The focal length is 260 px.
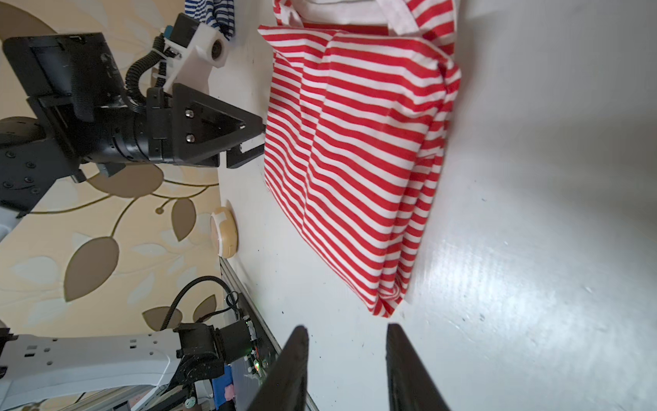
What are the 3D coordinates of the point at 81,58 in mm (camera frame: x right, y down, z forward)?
(-229, -129, 250)

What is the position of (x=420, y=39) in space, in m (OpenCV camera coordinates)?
(0.046, -0.078, 0.123)

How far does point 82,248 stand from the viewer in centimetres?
63.6

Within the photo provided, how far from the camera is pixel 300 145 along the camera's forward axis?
0.748ft

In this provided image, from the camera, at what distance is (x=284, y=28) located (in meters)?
0.216

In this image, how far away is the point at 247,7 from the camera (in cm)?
35.5

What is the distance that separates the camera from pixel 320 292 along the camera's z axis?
30.3 centimetres

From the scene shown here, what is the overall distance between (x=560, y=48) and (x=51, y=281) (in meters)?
0.902

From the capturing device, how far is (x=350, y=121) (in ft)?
0.546

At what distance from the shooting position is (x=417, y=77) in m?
0.125

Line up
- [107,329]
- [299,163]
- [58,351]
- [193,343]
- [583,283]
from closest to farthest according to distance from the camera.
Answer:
1. [583,283]
2. [299,163]
3. [58,351]
4. [193,343]
5. [107,329]

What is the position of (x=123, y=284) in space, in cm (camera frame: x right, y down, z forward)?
(-51.5, 18.4, 69.9)

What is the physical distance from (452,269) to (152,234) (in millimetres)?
764

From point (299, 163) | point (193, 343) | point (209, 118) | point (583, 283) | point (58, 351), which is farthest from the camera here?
point (193, 343)

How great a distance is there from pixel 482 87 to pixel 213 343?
56.1 cm

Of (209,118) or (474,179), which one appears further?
(209,118)

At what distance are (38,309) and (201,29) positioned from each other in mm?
716

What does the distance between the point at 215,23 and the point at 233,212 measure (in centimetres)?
34.3

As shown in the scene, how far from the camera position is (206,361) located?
0.487 m

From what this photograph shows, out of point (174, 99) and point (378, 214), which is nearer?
point (378, 214)

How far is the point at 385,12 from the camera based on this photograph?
131mm

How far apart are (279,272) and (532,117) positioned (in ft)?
1.196

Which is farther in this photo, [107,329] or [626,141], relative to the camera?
[107,329]
